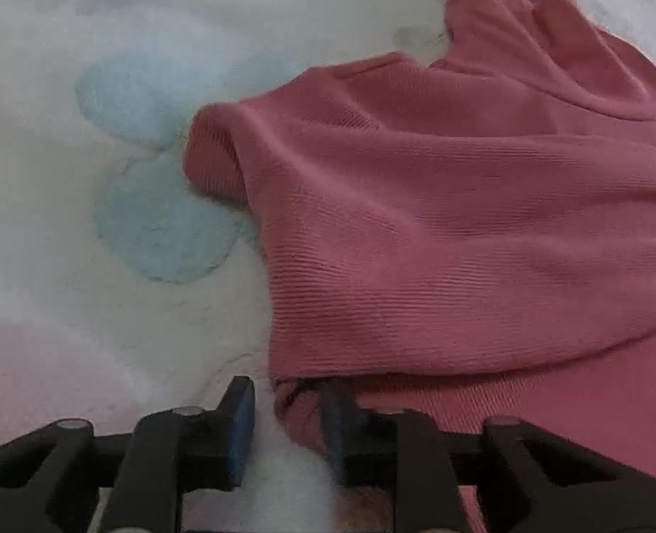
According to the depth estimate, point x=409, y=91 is 234mm from the camera.
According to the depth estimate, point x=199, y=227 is 191mm from the camera.
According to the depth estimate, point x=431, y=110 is 232mm from the camera.
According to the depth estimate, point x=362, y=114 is 221mm from the camera.
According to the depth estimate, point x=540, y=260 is 198mm from the camera.
